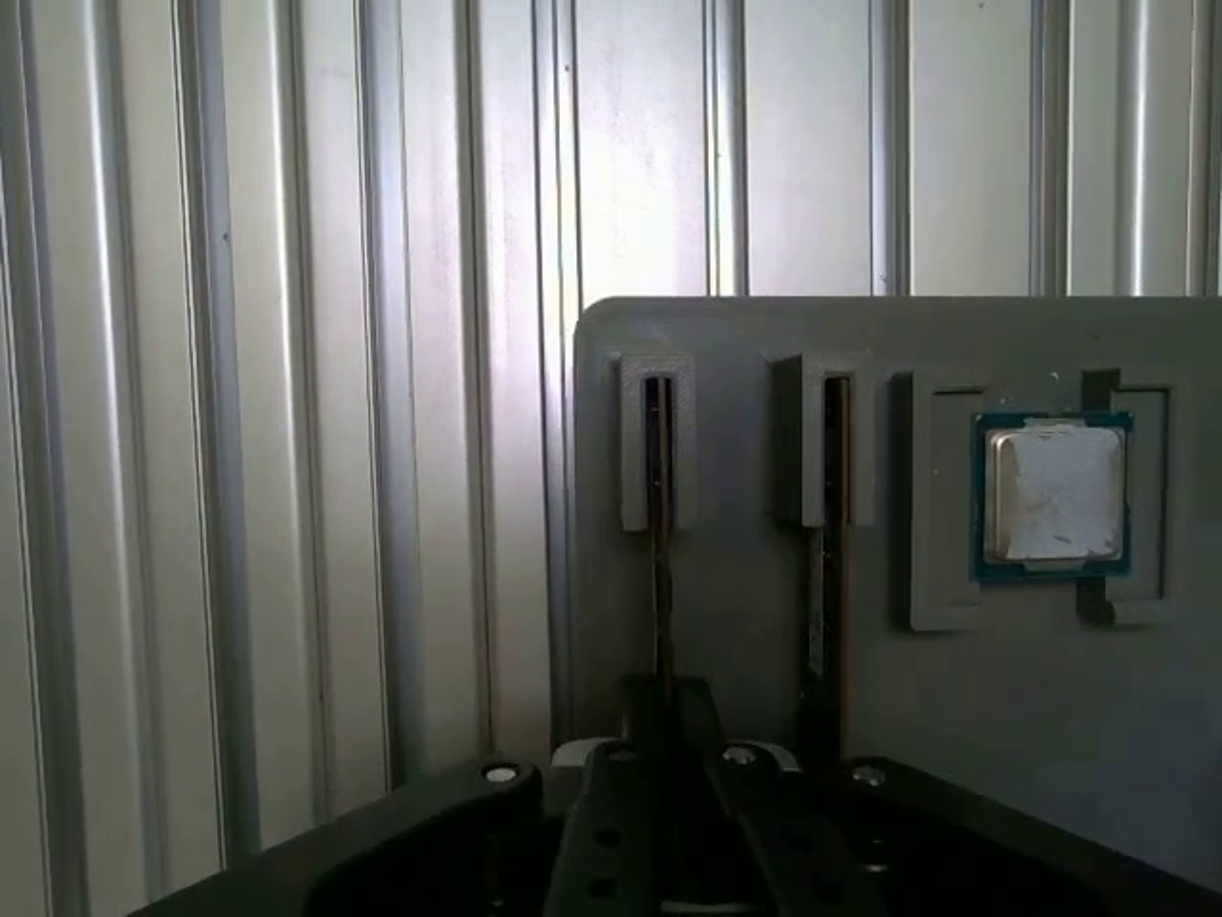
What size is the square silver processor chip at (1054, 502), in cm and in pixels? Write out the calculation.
Real span: about 3.2 cm
Edges: (1053, 564), (1056, 419)
Span in the image = sqrt((1056 - 1053)^2 + (564 - 419)^2) = 145 px
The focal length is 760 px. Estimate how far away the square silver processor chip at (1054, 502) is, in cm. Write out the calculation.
Depth = focal length * real span / span in the image = 760 * 3.2 / 145 = 16.8 cm
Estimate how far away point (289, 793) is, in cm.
17.7
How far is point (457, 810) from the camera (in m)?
0.096
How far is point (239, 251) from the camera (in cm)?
16.9
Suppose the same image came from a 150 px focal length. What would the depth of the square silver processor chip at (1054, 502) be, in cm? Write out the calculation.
Depth = focal length * real span / span in the image = 150 * 3.2 / 145 = 3.3 cm
